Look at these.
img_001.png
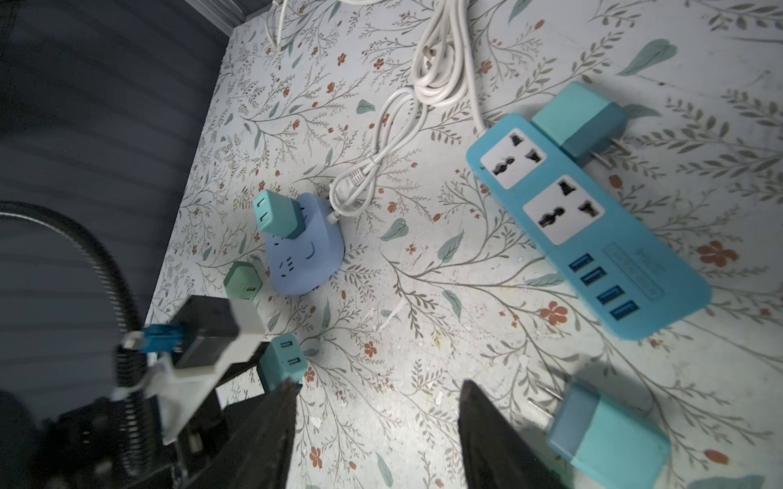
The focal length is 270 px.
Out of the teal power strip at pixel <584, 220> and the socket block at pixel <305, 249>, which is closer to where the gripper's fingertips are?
The teal power strip
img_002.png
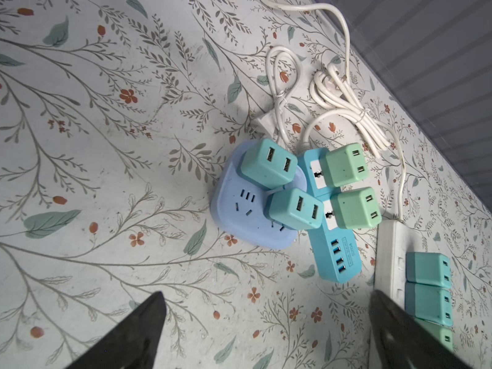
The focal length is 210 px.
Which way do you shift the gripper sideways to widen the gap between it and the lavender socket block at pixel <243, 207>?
Right
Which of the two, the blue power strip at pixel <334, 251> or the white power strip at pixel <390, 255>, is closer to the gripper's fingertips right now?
The blue power strip
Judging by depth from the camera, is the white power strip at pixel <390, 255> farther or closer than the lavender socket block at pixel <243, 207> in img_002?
Farther
